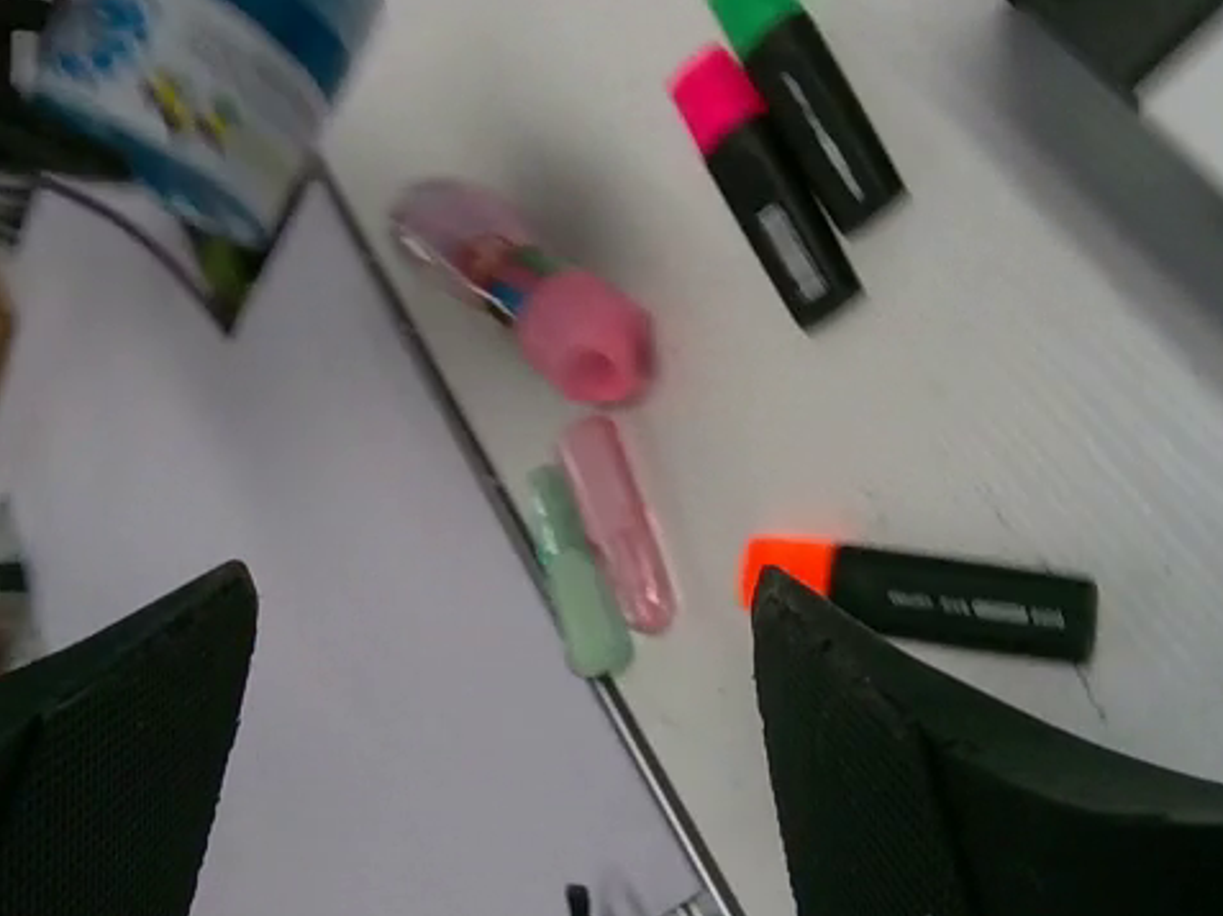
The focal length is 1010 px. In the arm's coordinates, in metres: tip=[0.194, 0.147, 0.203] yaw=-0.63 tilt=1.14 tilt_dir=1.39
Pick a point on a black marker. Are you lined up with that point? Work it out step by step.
Black marker: pixel (796, 245)
Going straight down, the gripper lands at: (973, 570)
Error right in the image ≈ -0.053 m
Error up in the image ≈ 0.104 m
Image right, in the arm's axes = (cos(yaw), sin(yaw)) = (cos(-0.63), sin(-0.63)) = (0.808, -0.589)
Image up, in the arm's axes = (-sin(yaw), cos(yaw)) = (0.589, 0.808)
Move = error right * image right + error up * image up = -0.053 * (0.808, -0.589) + 0.104 * (0.589, 0.808) = (0.018, 0.115) m
Target = tip + move = (0.194, 0.147) + (0.018, 0.115) = (0.212, 0.262) m
Distance to move = sqrt(0.018^2 + 0.115^2) = 0.116 m
Lined up (within 0.02 m)? 0.116 >= 0.02, so no
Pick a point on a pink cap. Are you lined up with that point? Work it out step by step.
Pink cap: pixel (716, 101)
Going straight down, the gripper lands at: (973, 570)
Error right in the image ≈ -0.080 m
Error up in the image ≈ 0.158 m
Image right, in the arm's axes = (cos(yaw), sin(yaw)) = (cos(-0.63), sin(-0.63)) = (0.808, -0.589)
Image up, in the arm's axes = (-sin(yaw), cos(yaw)) = (0.589, 0.808)
Move = error right * image right + error up * image up = -0.080 * (0.808, -0.589) + 0.158 * (0.589, 0.808) = (0.028, 0.175) m
Target = tip + move = (0.194, 0.147) + (0.028, 0.175) = (0.222, 0.322) m
Distance to move = sqrt(0.028^2 + 0.175^2) = 0.177 m
Lined up (within 0.02 m)? 0.177 >= 0.02, so no
